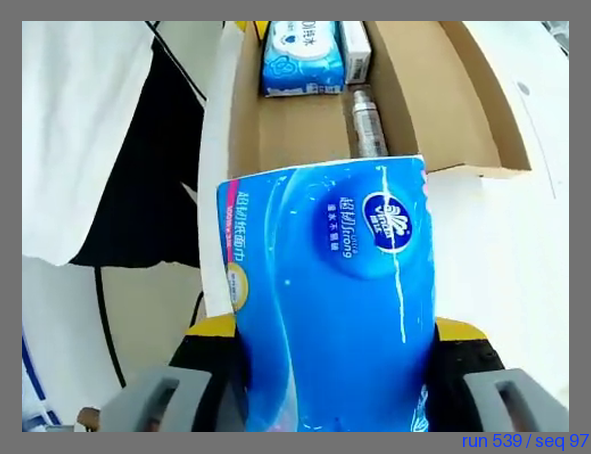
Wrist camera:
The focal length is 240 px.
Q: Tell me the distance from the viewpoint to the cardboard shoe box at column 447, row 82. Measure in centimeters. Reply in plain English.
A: The camera is 20.3 centimetres from the cardboard shoe box at column 447, row 82.
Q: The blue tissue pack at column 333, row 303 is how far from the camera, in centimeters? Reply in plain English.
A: I'd say 8.1 centimetres.
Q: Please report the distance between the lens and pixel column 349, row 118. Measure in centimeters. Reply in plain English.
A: I'd say 27.5 centimetres.
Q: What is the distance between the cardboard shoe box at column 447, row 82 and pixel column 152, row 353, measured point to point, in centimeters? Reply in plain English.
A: Approximately 161.9 centimetres.
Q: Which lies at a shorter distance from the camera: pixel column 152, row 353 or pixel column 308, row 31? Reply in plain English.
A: Going with pixel column 308, row 31.
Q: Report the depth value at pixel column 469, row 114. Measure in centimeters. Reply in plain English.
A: 20.4 centimetres or so.
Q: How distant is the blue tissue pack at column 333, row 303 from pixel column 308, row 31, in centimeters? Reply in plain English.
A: Around 31.4 centimetres, point to point.
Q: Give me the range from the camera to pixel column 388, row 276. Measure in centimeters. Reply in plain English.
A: I'd estimate 7.8 centimetres.
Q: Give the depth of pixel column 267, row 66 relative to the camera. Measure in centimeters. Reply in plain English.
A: Looks like 24.0 centimetres.
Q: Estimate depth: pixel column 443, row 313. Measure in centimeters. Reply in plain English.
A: 23.9 centimetres or so.
